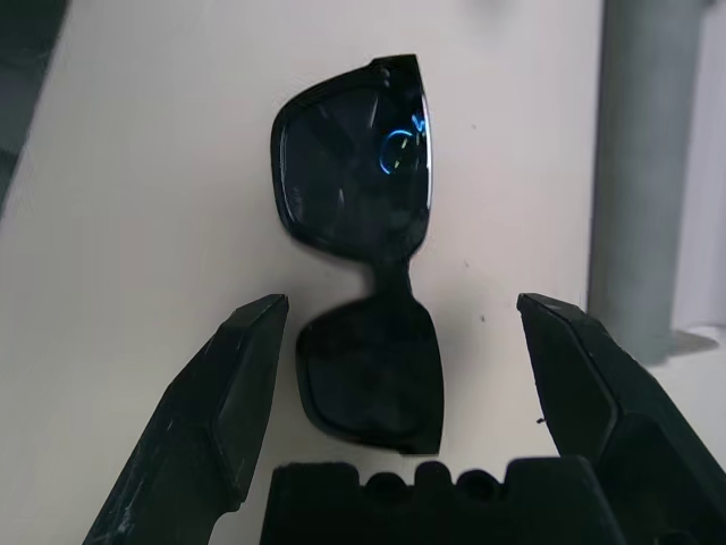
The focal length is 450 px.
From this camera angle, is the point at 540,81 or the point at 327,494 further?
the point at 540,81

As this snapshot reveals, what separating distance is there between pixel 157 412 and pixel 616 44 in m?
0.202

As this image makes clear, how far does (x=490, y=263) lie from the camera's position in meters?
0.183

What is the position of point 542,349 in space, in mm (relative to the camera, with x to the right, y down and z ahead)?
(46, 20, 110)

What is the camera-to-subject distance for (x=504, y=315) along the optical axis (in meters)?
0.191

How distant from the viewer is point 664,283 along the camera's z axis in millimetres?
181

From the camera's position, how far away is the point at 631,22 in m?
0.169

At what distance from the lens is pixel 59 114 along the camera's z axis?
126mm

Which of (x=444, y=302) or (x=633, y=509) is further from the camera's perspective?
(x=444, y=302)

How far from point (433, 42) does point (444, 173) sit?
0.045m

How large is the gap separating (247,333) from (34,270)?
0.083 metres

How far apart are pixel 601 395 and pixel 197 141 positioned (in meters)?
0.129

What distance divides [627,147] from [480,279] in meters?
0.079

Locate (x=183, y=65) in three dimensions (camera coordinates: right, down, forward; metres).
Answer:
(-0.053, -0.062, 0.134)

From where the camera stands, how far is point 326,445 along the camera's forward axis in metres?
0.179

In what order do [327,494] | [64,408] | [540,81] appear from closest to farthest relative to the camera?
1. [327,494]
2. [64,408]
3. [540,81]

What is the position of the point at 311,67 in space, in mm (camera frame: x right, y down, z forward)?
(-15, -66, 145)

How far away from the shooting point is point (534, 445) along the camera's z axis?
0.703 feet

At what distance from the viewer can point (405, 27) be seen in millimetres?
151

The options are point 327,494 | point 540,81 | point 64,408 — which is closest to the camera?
point 327,494

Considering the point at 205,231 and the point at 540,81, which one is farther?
the point at 540,81

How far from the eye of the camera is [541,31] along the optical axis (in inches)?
6.58

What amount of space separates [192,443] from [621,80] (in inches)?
7.73
